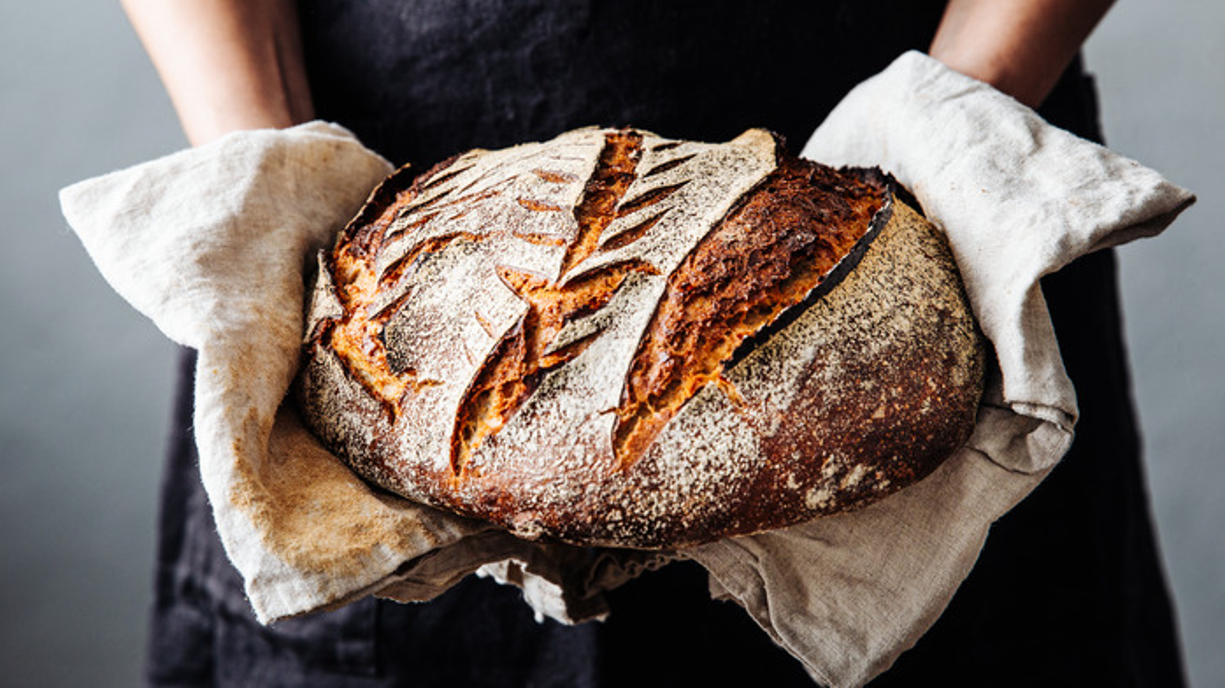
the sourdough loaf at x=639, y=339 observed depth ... 53.5 cm.
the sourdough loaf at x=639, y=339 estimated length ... 29.0 cm.
